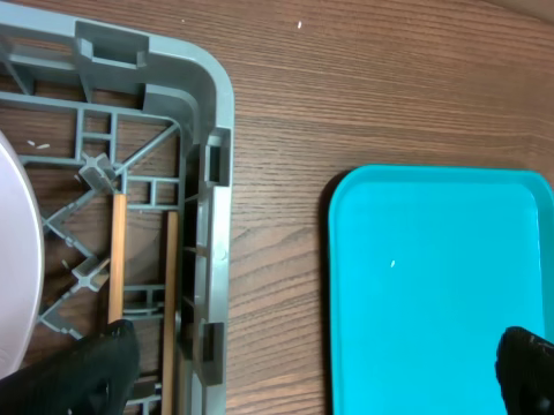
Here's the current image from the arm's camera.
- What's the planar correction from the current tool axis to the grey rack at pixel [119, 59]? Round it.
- left by 10 cm, then up by 6 cm
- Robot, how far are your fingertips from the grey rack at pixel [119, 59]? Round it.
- 17 cm
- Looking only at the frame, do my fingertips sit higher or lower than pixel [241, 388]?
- higher
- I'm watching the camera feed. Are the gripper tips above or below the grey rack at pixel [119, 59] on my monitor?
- below
